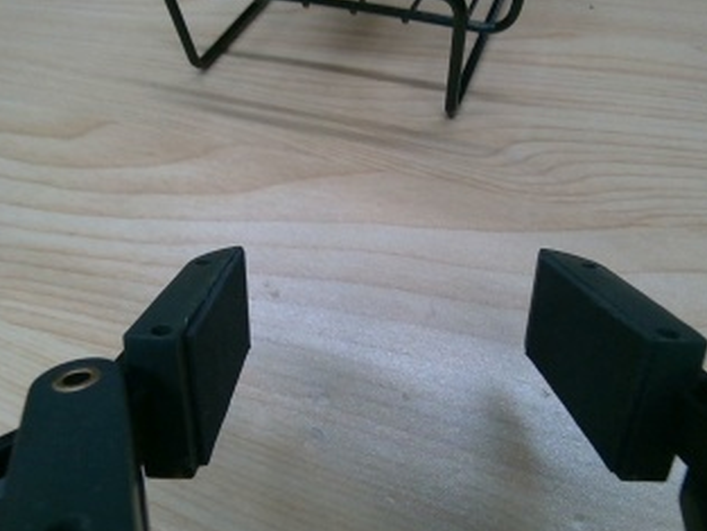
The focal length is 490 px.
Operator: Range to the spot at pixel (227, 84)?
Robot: about 19.8cm
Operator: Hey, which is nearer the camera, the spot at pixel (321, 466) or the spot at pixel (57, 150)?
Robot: the spot at pixel (321, 466)
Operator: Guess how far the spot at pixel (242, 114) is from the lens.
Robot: about 18.7cm
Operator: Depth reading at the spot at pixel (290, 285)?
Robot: about 14.1cm
